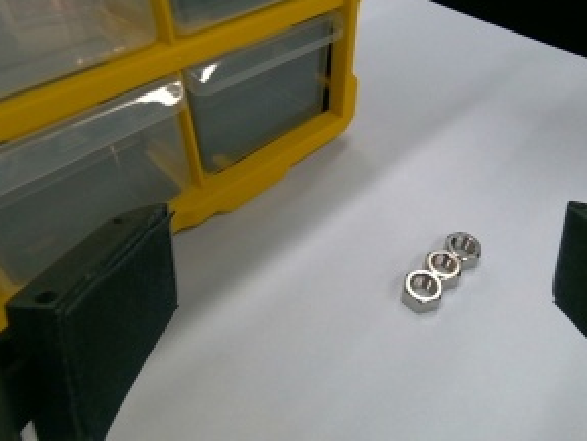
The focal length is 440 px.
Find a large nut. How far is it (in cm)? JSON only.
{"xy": [460, 242], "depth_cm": 27.5}
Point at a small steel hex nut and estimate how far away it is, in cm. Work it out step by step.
Position in the image: (421, 289)
Edge pixels: (422, 271), (422, 311)
Apparent size = 311 - 271 = 40 px
True size ≈ 2.3 cm
Distance = focal length × true size / apparent size = 440 × 2.3 / 40 = 25.3 cm
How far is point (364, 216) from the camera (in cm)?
29.7
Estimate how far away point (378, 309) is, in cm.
24.6
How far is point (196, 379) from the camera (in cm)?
21.5
